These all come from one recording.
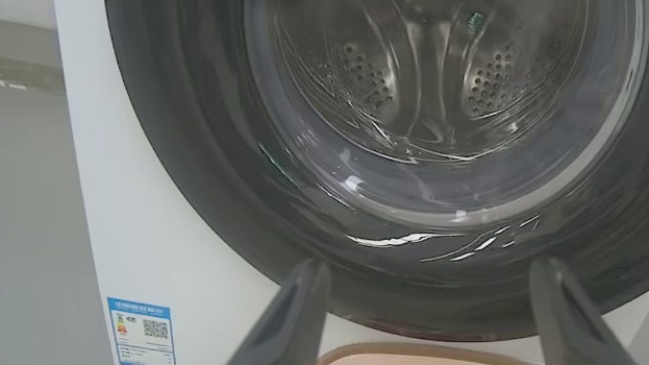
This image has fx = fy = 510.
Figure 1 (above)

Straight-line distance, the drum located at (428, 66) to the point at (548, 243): 19.5 centimetres.
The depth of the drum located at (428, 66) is 46.9 centimetres.
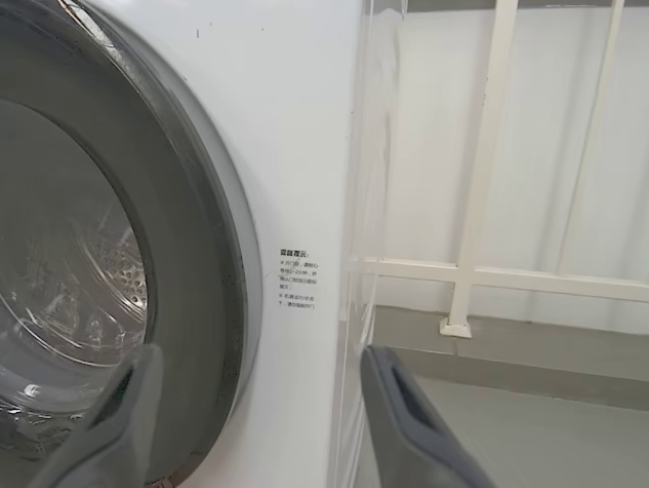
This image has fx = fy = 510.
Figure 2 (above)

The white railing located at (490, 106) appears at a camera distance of 123.6 centimetres.
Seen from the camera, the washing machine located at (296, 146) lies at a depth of 37.2 centimetres.
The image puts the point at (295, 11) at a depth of 35.3 centimetres.
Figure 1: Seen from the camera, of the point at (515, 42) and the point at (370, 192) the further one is the point at (370, 192).
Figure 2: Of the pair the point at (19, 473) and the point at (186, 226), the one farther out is the point at (19, 473).
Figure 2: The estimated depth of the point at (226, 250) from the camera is 34.4 centimetres.
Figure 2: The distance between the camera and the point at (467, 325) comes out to 135.9 centimetres.
